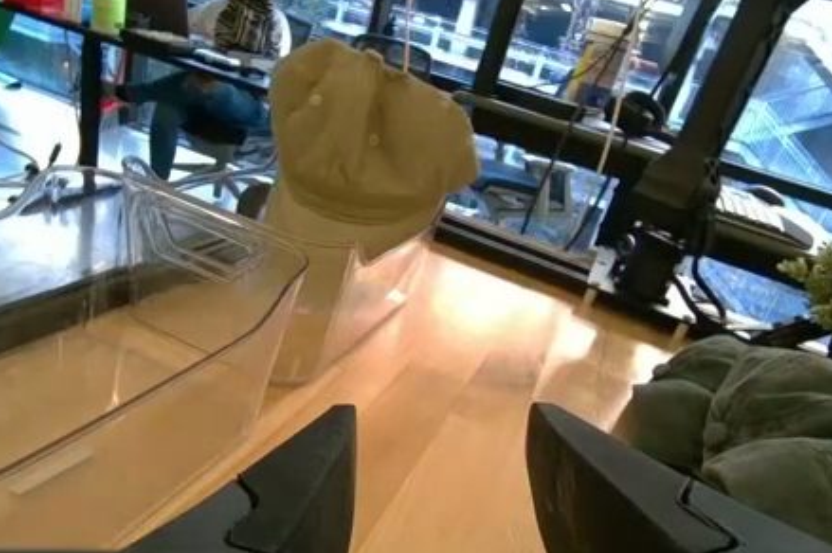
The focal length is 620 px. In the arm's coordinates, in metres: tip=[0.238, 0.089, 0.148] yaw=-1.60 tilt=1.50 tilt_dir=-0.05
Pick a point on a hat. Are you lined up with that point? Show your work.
Hat: at (374, 133)
Spot straight below the gripper: below the picture
Error right in the picture ≈ -0.024 m
Error up in the picture ≈ 0.411 m
Picture right, in the arm's axes = (cos(yaw), sin(yaw)) = (cos(-1.60), sin(-1.60)) = (-0.029, -1.000)
Picture up, in the arm's axes = (-sin(yaw), cos(yaw)) = (1.000, -0.029)
Move = error right × picture right + error up × picture up = -0.024 × (-0.029, -1.000) + 0.411 × (1.000, -0.029) = (0.412, 0.012) m
Goal = tip + move = (0.238, 0.089) + (0.412, 0.012) = (0.650, 0.101) m
Distance to move = √(0.412² + 0.012²) = 0.412 m
Lined up (within 0.02 m)? 0.412 ≥ 0.02, so no
